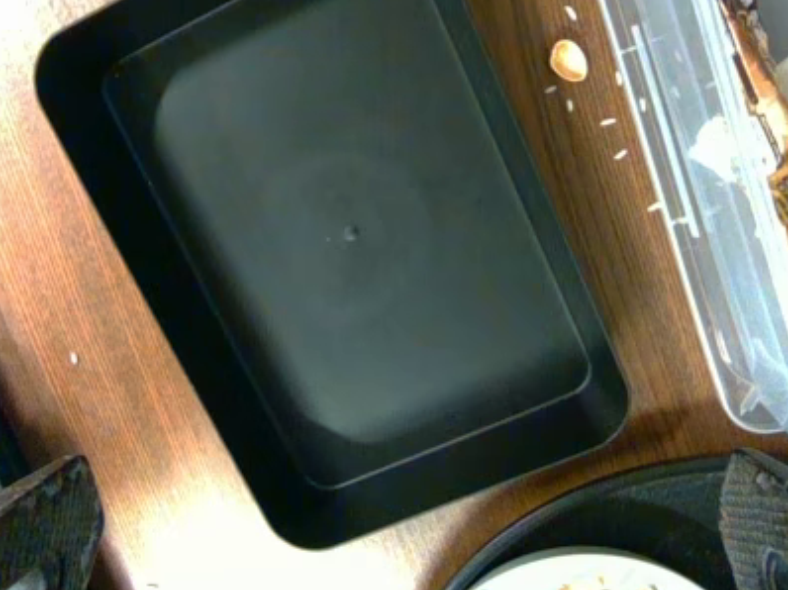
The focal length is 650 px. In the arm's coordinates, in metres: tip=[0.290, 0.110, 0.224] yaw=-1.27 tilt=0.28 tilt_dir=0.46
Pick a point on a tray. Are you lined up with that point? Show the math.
Tray: pixel (284, 121)
Where the gripper would land: (434, 245)
Offset right in the picture: about -0.074 m
Offset up in the picture: about 0.061 m
Picture right, in the arm's axes = (cos(yaw), sin(yaw)) = (cos(-1.27), sin(-1.27)) = (0.296, -0.955)
Picture up, in the arm's axes = (-sin(yaw), cos(yaw)) = (0.955, 0.296)
Move = offset right * picture right + offset up * picture up = -0.074 * (0.296, -0.955) + 0.061 * (0.955, 0.296) = (0.036, 0.089) m
Target = tip + move = (0.290, 0.110) + (0.036, 0.089) = (0.326, 0.199) m
Distance to move = sqrt(0.036^2 + 0.089^2) = 0.096 m
Lined up (within 0.02 m)? 0.096 >= 0.02, so no
